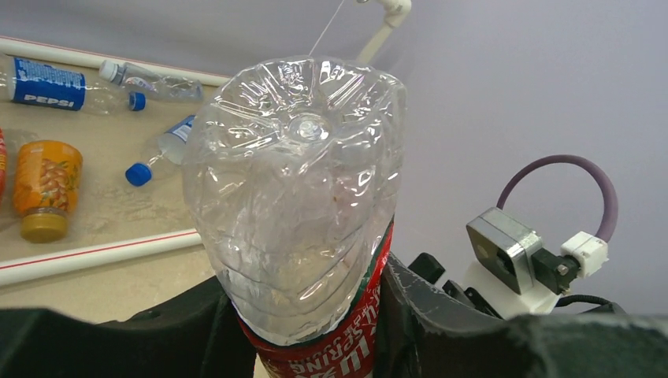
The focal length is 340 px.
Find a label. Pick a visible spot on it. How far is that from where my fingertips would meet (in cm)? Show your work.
Where the fingertips would meet: pixel (321, 246), depth ≈ 14.8 cm
Label: pixel (50, 86), depth ≈ 47.5 cm
Ahead = object depth - fingertip depth = 47.5 - 14.8 = 32.7 cm
Right of the fingertips ≈ -40.0 cm
Down from the fingertips ≈ -17.2 cm
Straight-line distance = sqrt(ahead^2 + right^2 + down^2) = sqrt(32.7^2 + (-40.0)^2 + (-17.2)^2) = 54.5 cm
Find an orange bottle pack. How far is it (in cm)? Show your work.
Pixel: (50, 161)
Edges: (39, 242), (52, 141)
Span in pixels = sqrt((52 - 39)^2 + (242 - 141)^2) = 102 px
Actual span ≈ 12.1 cm
Distance from the camera = focal length * actual span / span in pixels = 340 * 12.1 / 102 = 40.3 cm
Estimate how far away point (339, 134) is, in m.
0.08
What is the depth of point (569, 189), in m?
0.54
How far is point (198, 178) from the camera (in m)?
0.08
